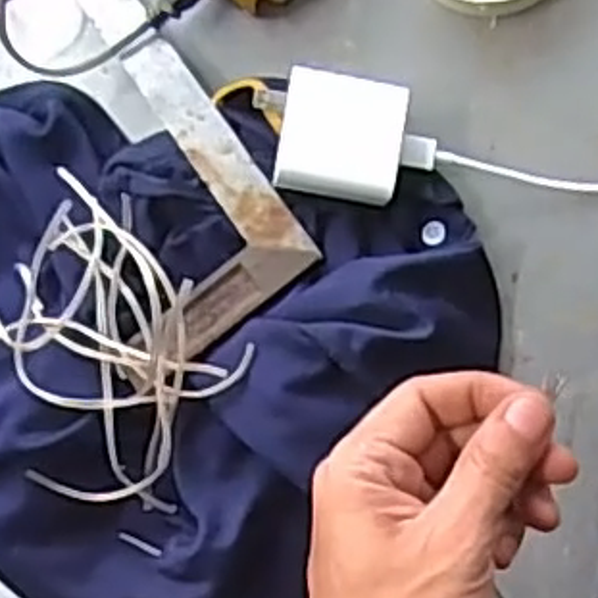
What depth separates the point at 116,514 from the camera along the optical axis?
22.14 inches

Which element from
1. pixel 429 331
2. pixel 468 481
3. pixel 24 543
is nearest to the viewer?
pixel 468 481

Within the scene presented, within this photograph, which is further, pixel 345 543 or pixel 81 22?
pixel 81 22

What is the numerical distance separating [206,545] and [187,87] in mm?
232

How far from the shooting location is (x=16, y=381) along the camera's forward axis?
0.559 m

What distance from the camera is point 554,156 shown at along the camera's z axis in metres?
0.549

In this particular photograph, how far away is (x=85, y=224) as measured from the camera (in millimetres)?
575

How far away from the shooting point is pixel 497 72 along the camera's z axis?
0.563m

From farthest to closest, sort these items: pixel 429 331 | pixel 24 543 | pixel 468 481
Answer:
pixel 24 543, pixel 429 331, pixel 468 481

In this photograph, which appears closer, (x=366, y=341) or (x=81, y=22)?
(x=366, y=341)

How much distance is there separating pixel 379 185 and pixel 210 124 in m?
0.098

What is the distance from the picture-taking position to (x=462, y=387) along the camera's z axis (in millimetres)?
388

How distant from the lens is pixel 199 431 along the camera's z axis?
0.546 meters

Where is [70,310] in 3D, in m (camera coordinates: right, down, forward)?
(-0.115, 0.006, 0.565)

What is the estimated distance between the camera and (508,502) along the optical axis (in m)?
0.369

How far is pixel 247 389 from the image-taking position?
0.536 meters

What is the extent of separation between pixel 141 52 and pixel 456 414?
297mm

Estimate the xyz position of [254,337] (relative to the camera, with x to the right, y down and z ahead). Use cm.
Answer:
(-2.1, 1.9, 53.6)

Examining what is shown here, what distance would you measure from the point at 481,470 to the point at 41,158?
1.068 ft

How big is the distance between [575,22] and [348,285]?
0.179 meters

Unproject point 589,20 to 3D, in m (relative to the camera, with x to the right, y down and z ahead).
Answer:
(0.146, -0.140, 0.553)

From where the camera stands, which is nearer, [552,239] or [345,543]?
[345,543]

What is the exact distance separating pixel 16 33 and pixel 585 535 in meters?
0.398
